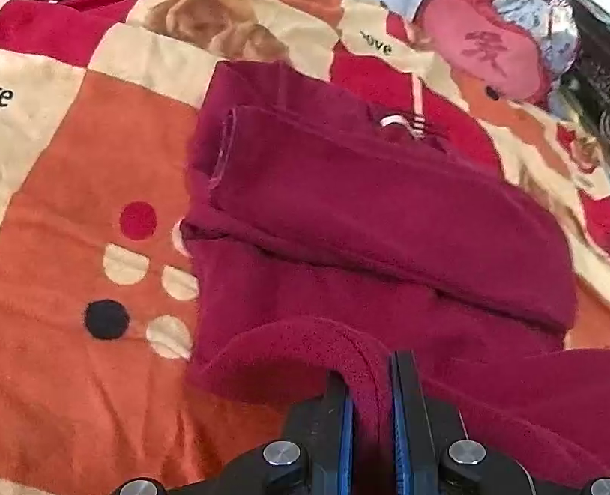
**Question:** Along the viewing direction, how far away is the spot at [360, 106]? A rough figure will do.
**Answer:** ~17 inches

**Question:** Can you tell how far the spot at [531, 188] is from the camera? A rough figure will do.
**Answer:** ~24 inches

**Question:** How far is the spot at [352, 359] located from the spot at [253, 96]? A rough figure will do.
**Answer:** ~11 inches

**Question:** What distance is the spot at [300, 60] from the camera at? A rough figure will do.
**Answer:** ~20 inches

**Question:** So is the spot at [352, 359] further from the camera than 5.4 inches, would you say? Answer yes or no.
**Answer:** no

